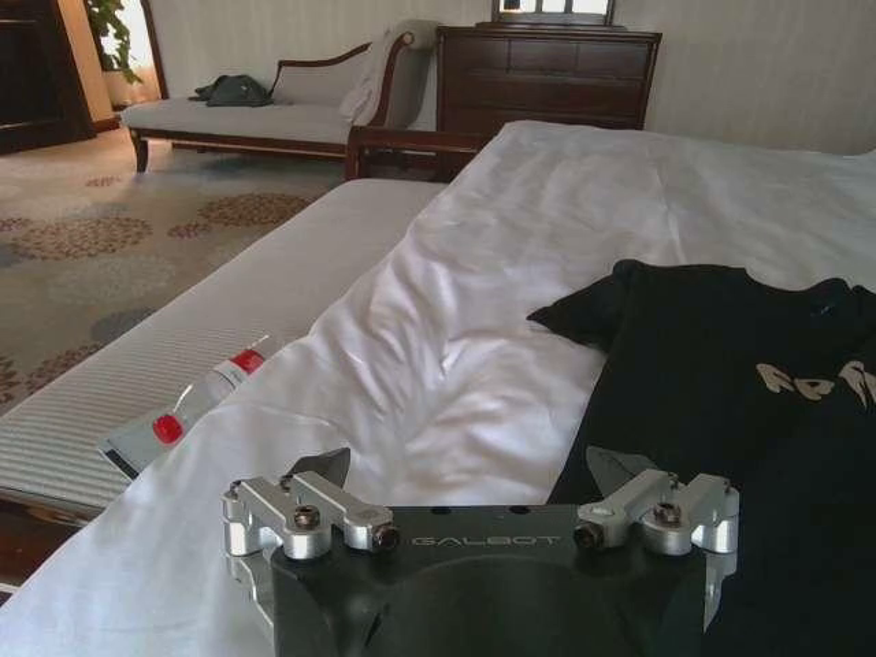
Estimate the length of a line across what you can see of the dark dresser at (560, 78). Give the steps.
Physical span ≈ 111.9 cm
Endpoints: (438, 78), (650, 78)
Span in pixels = 650 - 438 = 212 px
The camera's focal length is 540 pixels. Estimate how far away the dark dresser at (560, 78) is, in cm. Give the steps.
Depth = focal length * physical span / span in pixels = 540 * 111.9 / 212 = 285.0 cm
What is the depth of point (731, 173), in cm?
115.1
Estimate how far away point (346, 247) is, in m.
1.222
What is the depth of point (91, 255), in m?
2.257
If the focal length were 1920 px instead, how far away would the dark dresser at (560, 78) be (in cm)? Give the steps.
Depth = focal length * physical span / span in pixels = 1920 * 111.9 / 212 = 1013.4 cm
